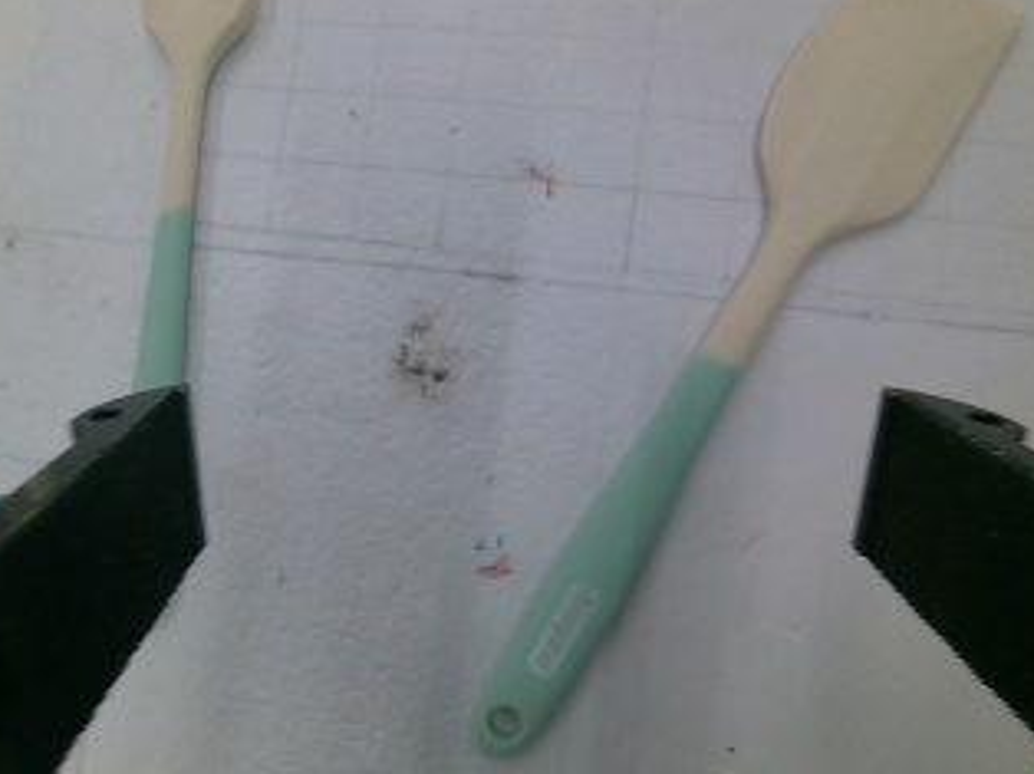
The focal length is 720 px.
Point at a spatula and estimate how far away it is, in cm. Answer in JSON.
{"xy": [887, 74], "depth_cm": 17.1}
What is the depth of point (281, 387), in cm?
18.8
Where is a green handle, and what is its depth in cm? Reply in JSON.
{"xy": [591, 578], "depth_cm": 17.2}
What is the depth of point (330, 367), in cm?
18.6
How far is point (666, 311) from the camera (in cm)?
17.4
